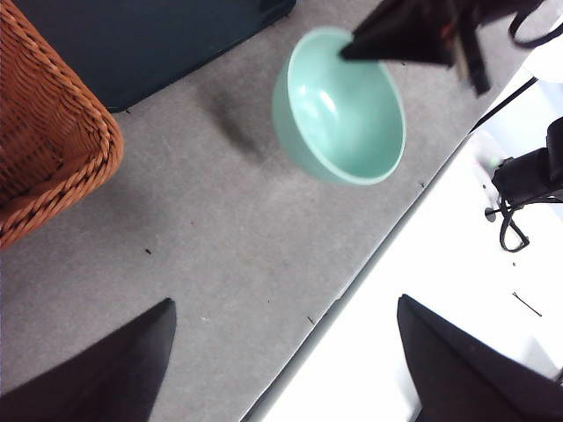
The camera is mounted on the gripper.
* **the basket seen at 48,131 vertical displacement from fingertip boresight, wrist camera:** Up by 2.2 cm.
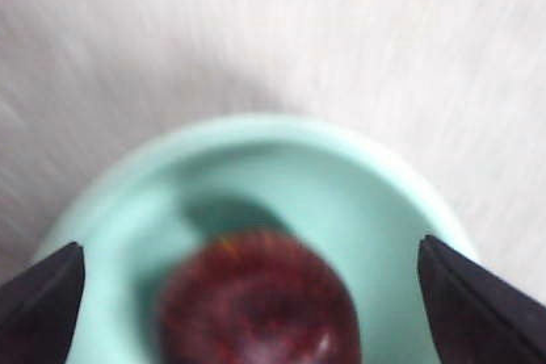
* **the plum seen at 260,335 vertical displacement from fingertip boresight, wrist camera:** Down by 3.3 cm.
